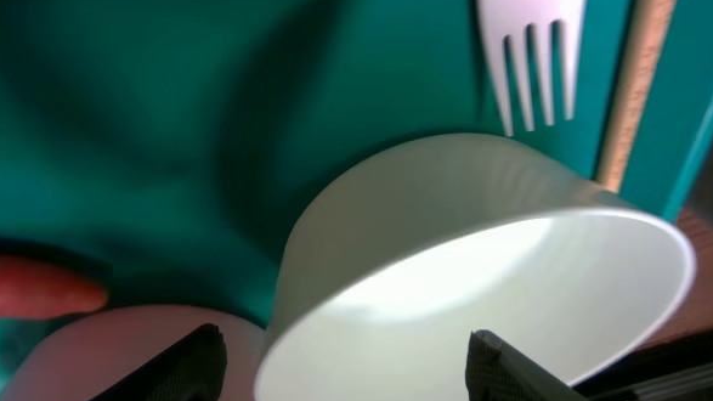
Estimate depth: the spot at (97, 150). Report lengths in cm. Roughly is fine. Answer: 10cm from the camera.
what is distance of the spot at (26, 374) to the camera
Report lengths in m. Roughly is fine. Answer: Around 0.12m.
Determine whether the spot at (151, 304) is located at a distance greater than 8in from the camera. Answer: no
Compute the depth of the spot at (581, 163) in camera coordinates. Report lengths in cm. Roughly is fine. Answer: Its depth is about 13cm.
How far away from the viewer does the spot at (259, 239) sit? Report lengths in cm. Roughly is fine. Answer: Close to 13cm.
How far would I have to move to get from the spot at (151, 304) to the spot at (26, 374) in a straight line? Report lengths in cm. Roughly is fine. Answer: 4cm or so.
